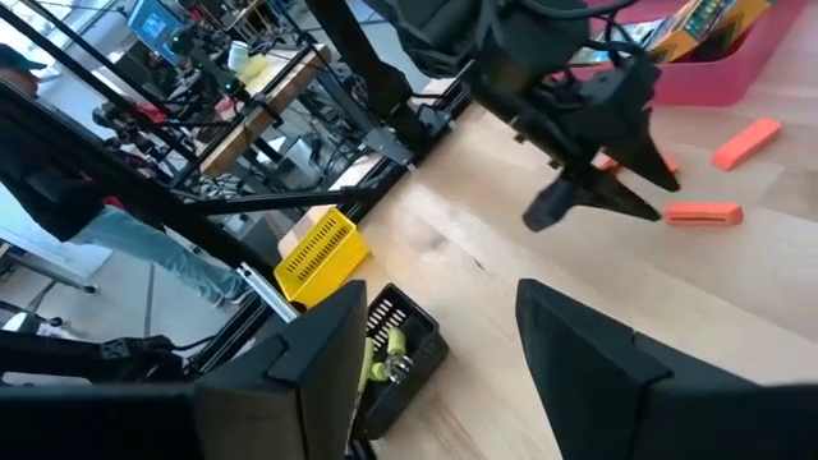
**Question:** how much further does the gripper need to advance to be level with the black basket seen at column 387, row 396
Answer in centimeters. A rough figure will do. Leave out the unit.
**Answer:** 24

**Question:** Need to align with the black basket: what's my horizontal and vertical correction? Answer in centimeters. A rough figure will do.
**Answer:** 3 left, 25 down

